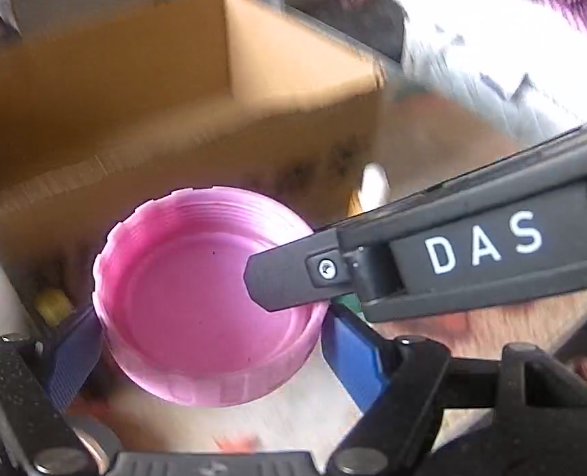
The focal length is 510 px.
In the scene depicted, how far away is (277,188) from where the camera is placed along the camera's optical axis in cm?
30.3

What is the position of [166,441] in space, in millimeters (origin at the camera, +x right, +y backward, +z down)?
(-65, -256, 112)

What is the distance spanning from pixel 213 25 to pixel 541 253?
0.441 meters

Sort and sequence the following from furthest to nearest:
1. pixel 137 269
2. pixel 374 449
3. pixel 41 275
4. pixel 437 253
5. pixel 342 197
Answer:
pixel 342 197, pixel 41 275, pixel 137 269, pixel 437 253, pixel 374 449

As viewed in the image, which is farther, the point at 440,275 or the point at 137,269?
the point at 137,269

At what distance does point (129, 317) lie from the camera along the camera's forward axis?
14.6 cm

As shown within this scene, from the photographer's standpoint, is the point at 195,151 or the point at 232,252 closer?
the point at 232,252

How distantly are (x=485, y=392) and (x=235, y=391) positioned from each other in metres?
0.068

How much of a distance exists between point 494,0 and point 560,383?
2.015 ft

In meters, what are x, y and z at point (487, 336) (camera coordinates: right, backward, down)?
(0.127, -0.310, 0.065)

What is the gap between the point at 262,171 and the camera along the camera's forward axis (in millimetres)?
285

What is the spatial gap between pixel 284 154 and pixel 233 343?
0.524 ft

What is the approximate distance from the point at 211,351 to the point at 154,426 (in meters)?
0.146

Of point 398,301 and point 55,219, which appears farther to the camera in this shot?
point 55,219

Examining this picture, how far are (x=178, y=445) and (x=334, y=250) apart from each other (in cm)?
19.4

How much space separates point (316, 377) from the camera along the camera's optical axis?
0.289 meters

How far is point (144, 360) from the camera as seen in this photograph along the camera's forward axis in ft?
0.440

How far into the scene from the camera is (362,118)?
307mm

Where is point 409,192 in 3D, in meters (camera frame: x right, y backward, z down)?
(0.095, -0.407, -0.036)

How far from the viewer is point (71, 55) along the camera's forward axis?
38.3 cm

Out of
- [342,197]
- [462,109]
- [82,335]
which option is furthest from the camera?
[462,109]

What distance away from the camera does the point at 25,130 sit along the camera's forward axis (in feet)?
1.301

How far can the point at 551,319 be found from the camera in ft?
1.043
